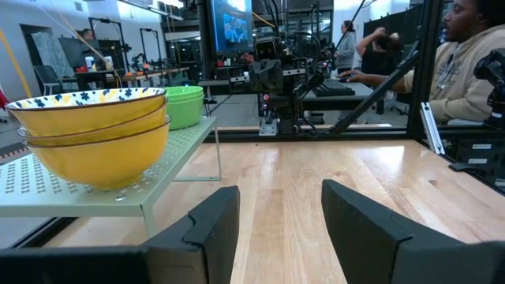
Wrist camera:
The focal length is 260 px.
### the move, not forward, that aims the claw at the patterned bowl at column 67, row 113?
left by 14.1 cm, then up by 1.5 cm

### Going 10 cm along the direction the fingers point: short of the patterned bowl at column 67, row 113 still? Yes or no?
no

